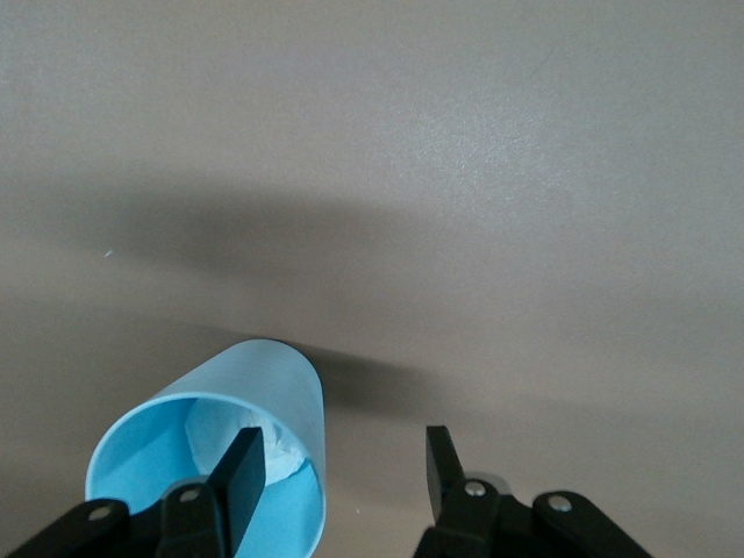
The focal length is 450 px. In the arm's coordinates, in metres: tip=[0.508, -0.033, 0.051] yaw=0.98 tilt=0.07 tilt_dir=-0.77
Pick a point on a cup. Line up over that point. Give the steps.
Cup: at (288, 392)
Spot straight below the gripper: (353, 381)
Gap right in the picture ≈ -0.020 m
Gap up in the picture ≈ 0.018 m, after correcting for the viewing angle (in raw pixels, the point is below the landing spot)
Picture right, in the arm's axes = (cos(yaw), sin(yaw)) = (cos(0.98), sin(0.98)) = (0.557, 0.830)
Picture up, in the arm's axes = (-sin(yaw), cos(yaw)) = (-0.830, 0.557)
Move = gap right × picture right + gap up × picture up = -0.020 × (0.557, 0.830) + 0.018 × (-0.830, 0.557) = (-0.026, -0.007) m
New position = tip + move = (0.508, -0.033) + (-0.026, -0.007) = (0.482, -0.040) m
Distance to move = √((-0.026)² + (-0.007)²) = 0.027 m
Already lined up (within 0.02 m)? 0.027 ≥ 0.02, so no
